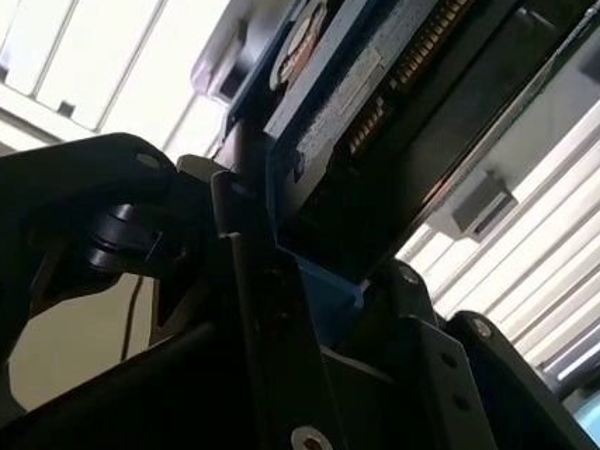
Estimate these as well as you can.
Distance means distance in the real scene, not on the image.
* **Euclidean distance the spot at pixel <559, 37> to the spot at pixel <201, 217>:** 0.08 m
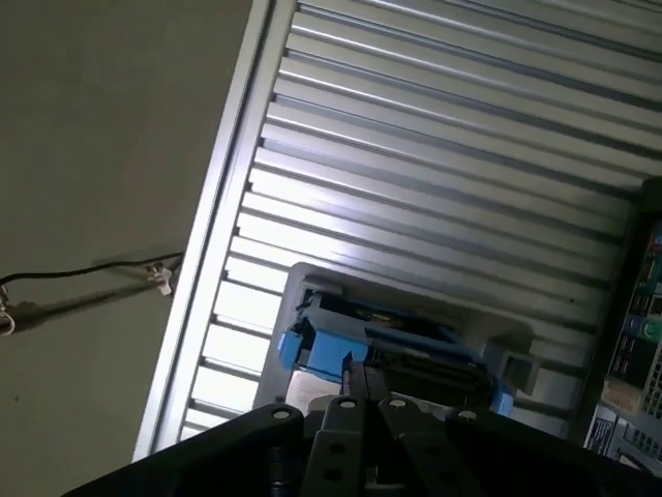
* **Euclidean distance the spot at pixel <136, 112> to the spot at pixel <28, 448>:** 1.06 m
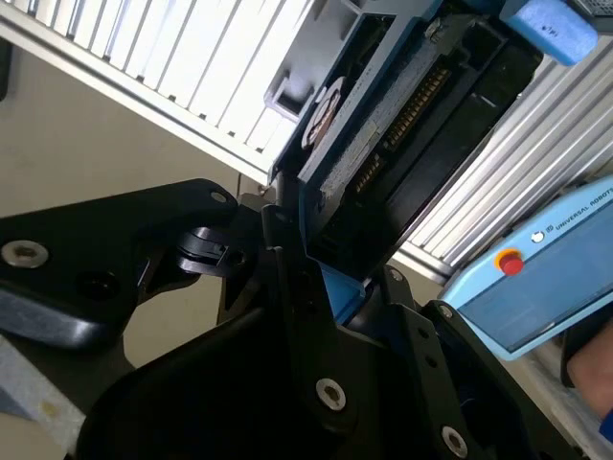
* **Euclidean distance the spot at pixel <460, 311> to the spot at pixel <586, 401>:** 0.44 m
